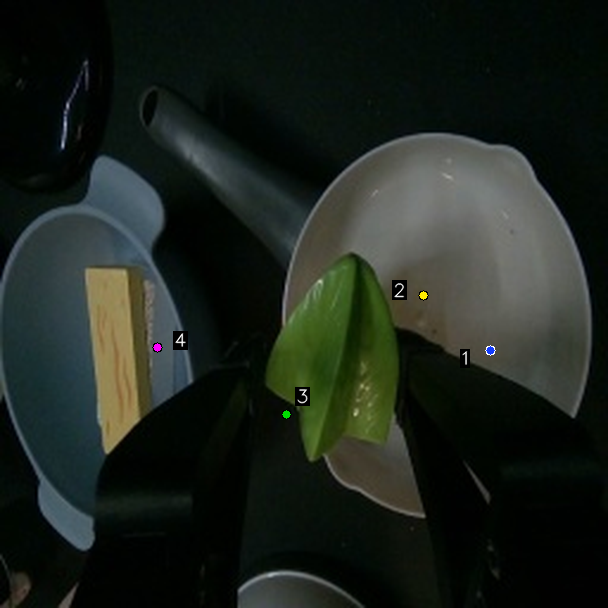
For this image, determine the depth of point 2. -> about 17.0cm
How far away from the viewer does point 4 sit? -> about 20.4cm
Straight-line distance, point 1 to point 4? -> about 16.7cm
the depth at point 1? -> about 16.3cm
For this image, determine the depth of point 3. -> about 20.3cm
